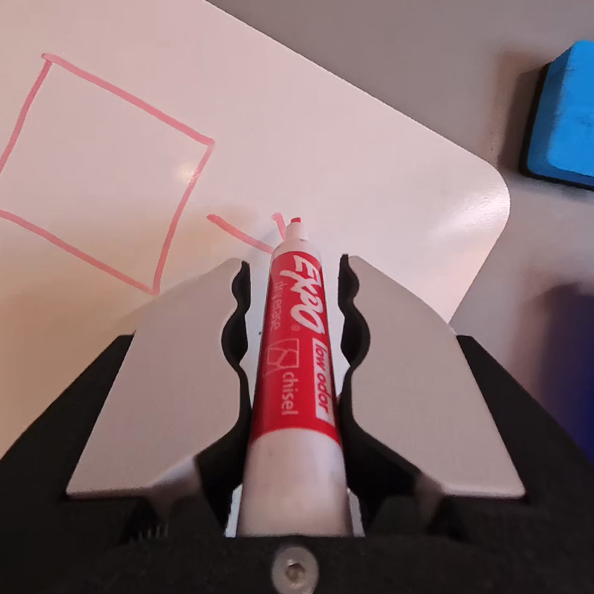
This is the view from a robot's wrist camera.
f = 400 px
Point 480,470 lies at roughly 7 cm from the camera.
From where the picture was taken, point 143,172 is about 17 cm away.
The estimated depth of point 200,84 from the camera is 17 cm.
Point 446,110 has a depth from the camera of 17 cm.
